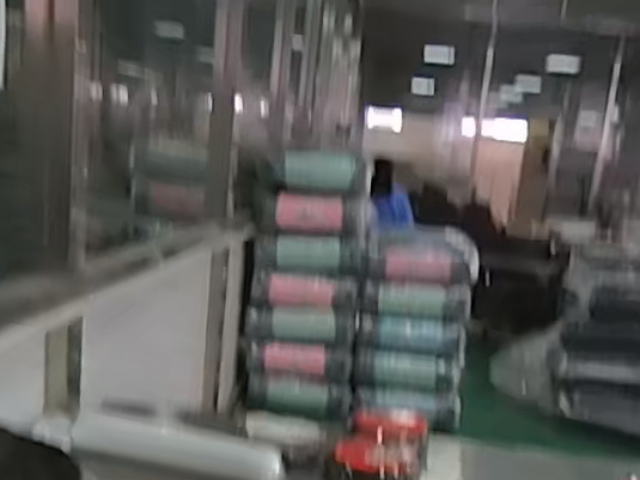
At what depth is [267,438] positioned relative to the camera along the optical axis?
4.592 ft

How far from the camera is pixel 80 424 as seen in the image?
138.1cm

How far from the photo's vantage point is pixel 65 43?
1.436m

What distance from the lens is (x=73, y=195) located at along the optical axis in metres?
1.508

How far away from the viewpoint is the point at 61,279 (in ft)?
4.998

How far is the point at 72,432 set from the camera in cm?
136.7

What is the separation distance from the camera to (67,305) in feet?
5.035
